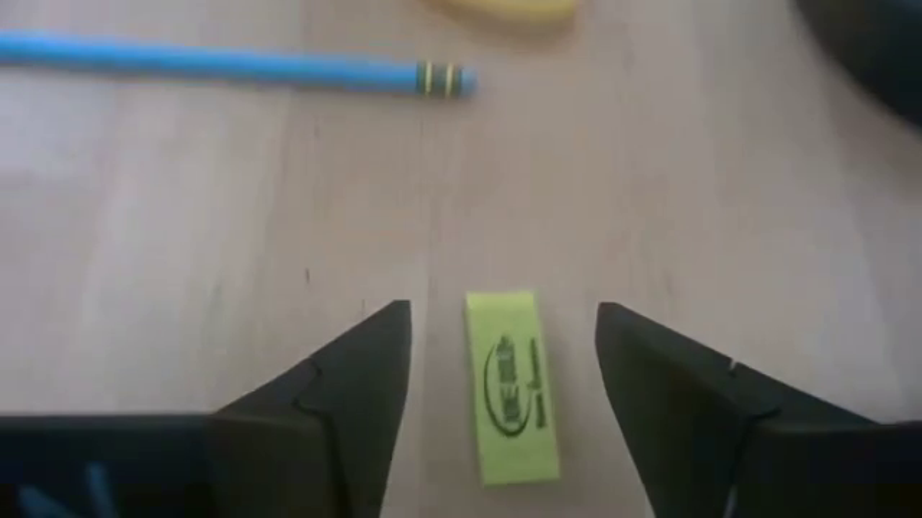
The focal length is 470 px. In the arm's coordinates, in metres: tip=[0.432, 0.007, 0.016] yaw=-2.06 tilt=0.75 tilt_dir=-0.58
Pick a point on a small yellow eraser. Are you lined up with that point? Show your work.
Small yellow eraser: at (512, 384)
Going straight down, the gripper lands at: (492, 352)
Offset right in the image ≈ 0.005 m
Offset up in the image ≈ -0.009 m
Image right, in the arm's axes = (cos(yaw), sin(yaw)) = (cos(-2.06), sin(-2.06)) = (-0.470, -0.883)
Image up, in the arm's axes = (-sin(yaw), cos(yaw)) = (0.883, -0.470)
Move = offset right * image right + offset up * image up = 0.005 * (-0.470, -0.883) + (-0.009) * (0.883, -0.470) = (-0.010, 0.000) m
New position = tip + move = (0.432, 0.007) + (-0.010, 0.000) = (0.422, 0.007) m
Length of the move = sqrt((-0.010)^2 + 0.000^2) = 0.010 m
Lined up (within 0.02 m)? 0.010 < 0.02, so yes
